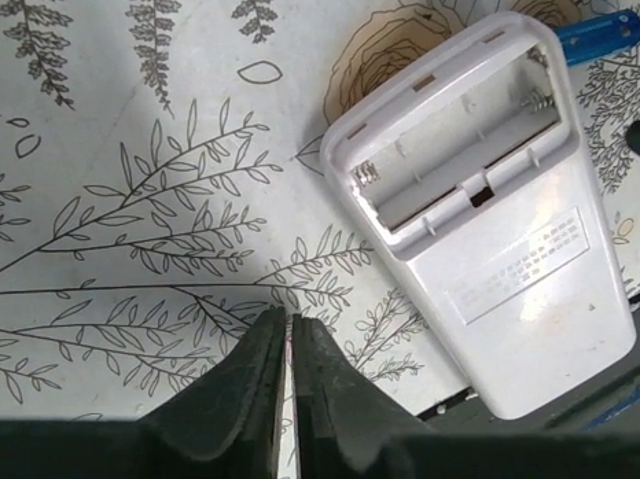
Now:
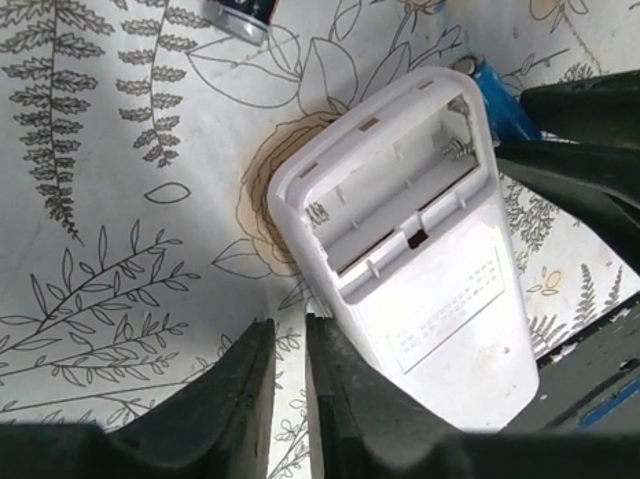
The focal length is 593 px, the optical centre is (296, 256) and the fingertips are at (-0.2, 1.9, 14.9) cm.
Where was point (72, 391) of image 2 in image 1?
[147, 277]
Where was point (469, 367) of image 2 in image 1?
[543, 321]
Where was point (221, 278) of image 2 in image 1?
[302, 175]
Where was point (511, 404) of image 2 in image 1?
[597, 358]
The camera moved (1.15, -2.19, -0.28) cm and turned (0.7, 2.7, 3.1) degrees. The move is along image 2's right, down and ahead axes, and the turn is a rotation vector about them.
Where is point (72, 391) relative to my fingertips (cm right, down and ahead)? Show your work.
Same point in image 1: (147, 277)
Lens distortion: small
Without the rotation = (147, 277) rotated by (-0.7, -2.7, -3.1) degrees = (118, 293)
Disparity in y = 293 - 391 = -98 px
Pixels from centre = 293 - 256 = 37 px
Depth = (focal length * move down - pixels from centre * move ahead) / disparity = (593 * (-2.19) - 37 * (-0.28)) / (-98) = (-1298.67 - (-10.36)) / (-98) = -1288.31 / (-98) = 13.1 cm
Right of the camera = (x - centre x) * depth / focal length = (72 - 296) * 13.1 / 593 = -4.9 cm
Down from the camera = (y - centre y) * depth / focal length = (391 - 256) * 13.1 / 593 = 3.0 cm
From the fingertips = (right, down, depth) - fingertips = (-4.9, 3.0, 13.1) - (-0.2, 1.9, 14.9) = (-4.7, 1.1, -1.8) cm
Between the fingers? maybe
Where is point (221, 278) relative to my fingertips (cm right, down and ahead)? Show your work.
Same point in image 1: (302, 175)
Lens distortion: small
Without the rotation = (302, 175) rotated by (-0.7, -2.7, -3.1) degrees = (270, 183)
Disparity in y = 183 - 278 = -95 px
Pixels from centre = 183 - 256 = -73 px
Depth = (focal length * move down - pixels from centre * move ahead) / disparity = (593 * (-2.19) - (-73) * (-0.28)) / (-95) = (-1298.67 - 20.44) / (-95) = -1319.11 / (-95) = 13.9 cm
Right of the camera = (x - centre x) * depth / focal length = (221 - 296) * 13.9 / 593 = -1.8 cm
Down from the camera = (y - centre y) * depth / focal length = (278 - 256) * 13.9 / 593 = 0.5 cm
From the fingertips = (right, down, depth) - fingertips = (-1.8, 0.5, 13.9) - (-0.2, 1.9, 14.9) = (-1.6, -1.4, -1.0) cm
Between the fingers? maybe
